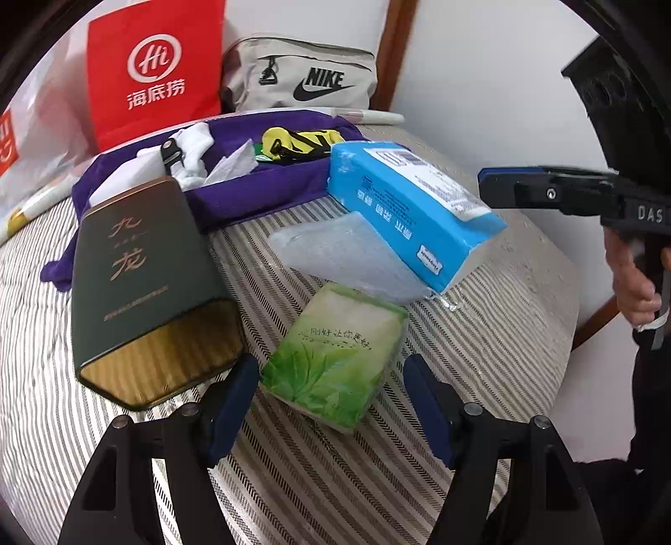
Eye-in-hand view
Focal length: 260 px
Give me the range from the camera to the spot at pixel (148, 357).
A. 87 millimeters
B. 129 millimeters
A.
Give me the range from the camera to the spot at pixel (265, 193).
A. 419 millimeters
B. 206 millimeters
B.
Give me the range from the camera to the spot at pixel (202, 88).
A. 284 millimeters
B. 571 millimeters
A.
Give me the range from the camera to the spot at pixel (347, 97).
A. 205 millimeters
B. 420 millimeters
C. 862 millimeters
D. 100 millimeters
B.
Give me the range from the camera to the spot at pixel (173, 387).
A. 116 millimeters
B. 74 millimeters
A.
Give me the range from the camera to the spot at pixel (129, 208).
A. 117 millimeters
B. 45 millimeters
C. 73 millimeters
A.
